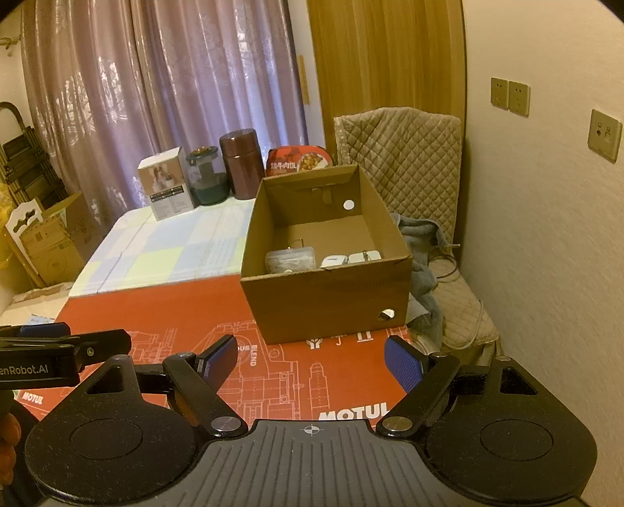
For point (474, 213) and point (381, 29), whose distance to the camera is larger? -> Point (474, 213)
Report the depth value at point (225, 130). I need it in cm. A rough figure will do. Don't use digits. -> One hundred forty-nine centimetres
How far are point (381, 29) and point (192, 182) from each other (cm)? A rough figure will do. Don't use digits. -> Seventy-three centimetres
Can you measure point (225, 130) to point (491, 387) (cm)? A rough figure will do. Don't use digits. -> One hundred seventy-four centimetres
Which object, point (130, 102) or point (201, 241), has more distance to the camera? -> Point (130, 102)
Tell me how far into the scene point (192, 182) sits, measured from the camera. I need it in cm. A rough figure will do. Don't use digits. -> Seventy-nine centimetres
